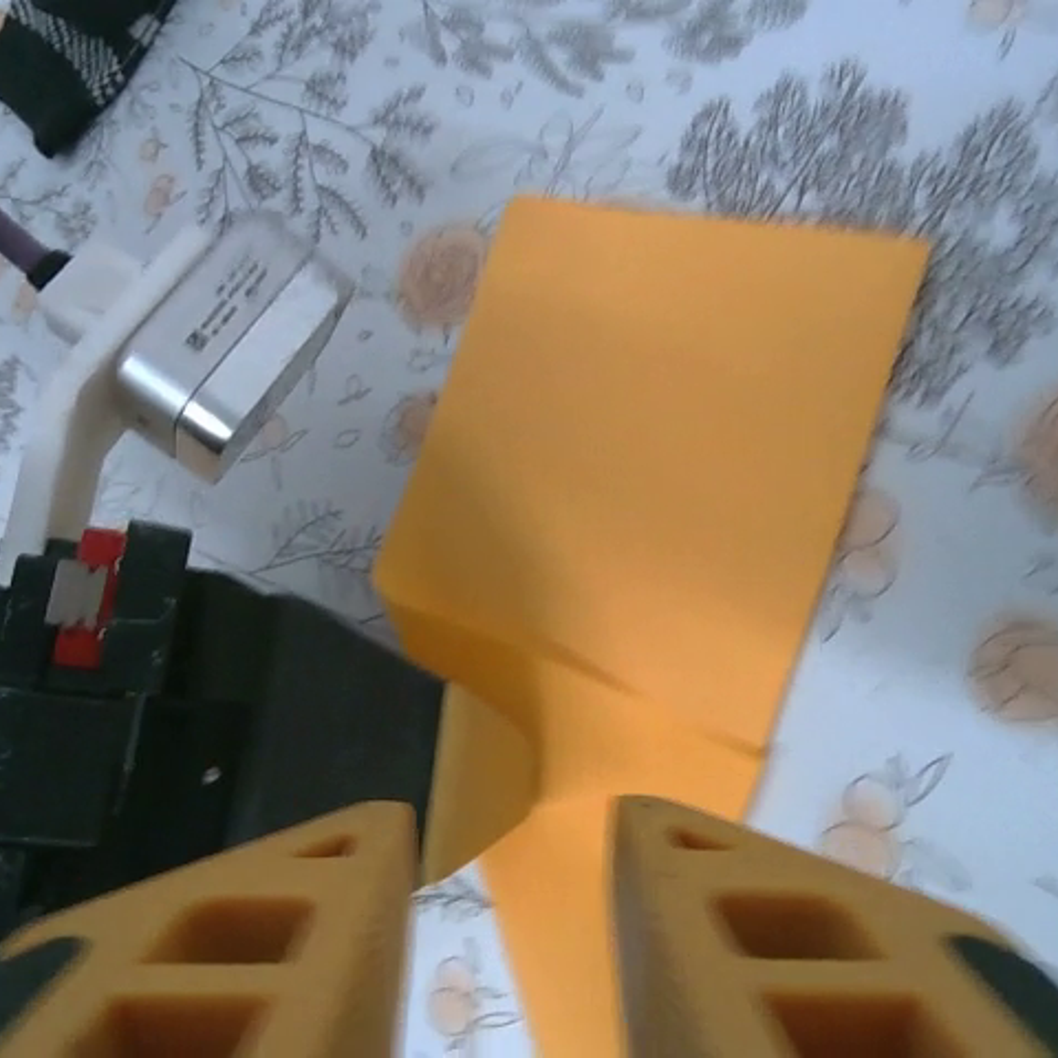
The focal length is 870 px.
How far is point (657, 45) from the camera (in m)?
0.199
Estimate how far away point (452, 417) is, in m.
0.212
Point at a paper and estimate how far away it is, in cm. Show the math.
Location: (653, 358)
Edge pixels: (568, 662), (722, 221)
Size in the image = sqrt((722 - 568)^2 + (662 - 221)^2) = 467 px
Physical size: about 10.1 cm
Distance from the camera = focal length * physical size / size in the image = 870 * 10.1 / 467 = 18.8 cm
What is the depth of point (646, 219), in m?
0.194
